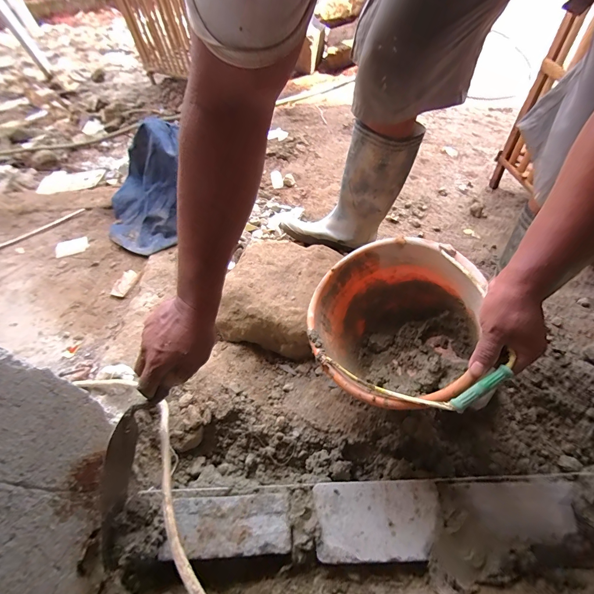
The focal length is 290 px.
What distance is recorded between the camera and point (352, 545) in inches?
17.01

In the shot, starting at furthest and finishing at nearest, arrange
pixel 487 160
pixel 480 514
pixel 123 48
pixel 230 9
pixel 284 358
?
pixel 123 48 → pixel 487 160 → pixel 284 358 → pixel 480 514 → pixel 230 9

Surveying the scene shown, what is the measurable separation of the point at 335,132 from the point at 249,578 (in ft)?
4.82

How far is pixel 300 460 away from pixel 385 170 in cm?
62.4

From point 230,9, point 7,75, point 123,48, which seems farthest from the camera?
point 123,48

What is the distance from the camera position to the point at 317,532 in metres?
0.44

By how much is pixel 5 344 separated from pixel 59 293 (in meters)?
0.16

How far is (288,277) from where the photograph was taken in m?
0.71

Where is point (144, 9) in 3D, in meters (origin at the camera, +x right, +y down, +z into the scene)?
(-0.736, -1.390, 1.421)

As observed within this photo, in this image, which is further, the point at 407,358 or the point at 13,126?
the point at 13,126

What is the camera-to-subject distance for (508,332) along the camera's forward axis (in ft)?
1.13

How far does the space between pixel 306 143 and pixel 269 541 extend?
1.35m

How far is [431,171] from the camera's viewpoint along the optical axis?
3.639 feet

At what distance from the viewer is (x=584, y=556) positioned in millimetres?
432

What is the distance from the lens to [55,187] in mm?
1076

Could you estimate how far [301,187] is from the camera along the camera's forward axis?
1.10 m

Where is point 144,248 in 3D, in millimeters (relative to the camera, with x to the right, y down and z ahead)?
(-431, -137, 827)

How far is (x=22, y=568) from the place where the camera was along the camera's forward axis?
28.2cm

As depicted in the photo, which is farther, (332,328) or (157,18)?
(157,18)

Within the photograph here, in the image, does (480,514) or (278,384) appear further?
(278,384)

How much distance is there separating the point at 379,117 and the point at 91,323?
0.79m

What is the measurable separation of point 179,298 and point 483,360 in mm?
384

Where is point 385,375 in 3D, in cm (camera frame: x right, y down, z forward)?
(18.1, 15.9, 59.8)
